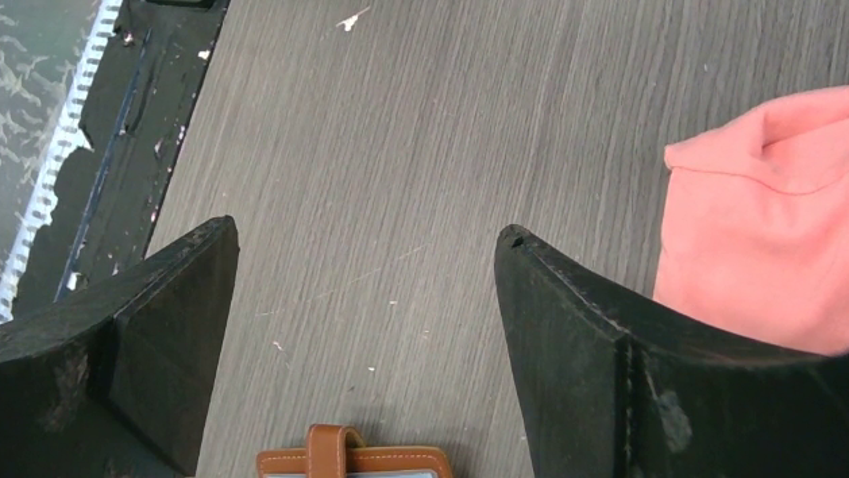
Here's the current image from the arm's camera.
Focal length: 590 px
Under 0.2 metres from my fingertips to the pink cloth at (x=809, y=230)? (Y/N)
=> Y.
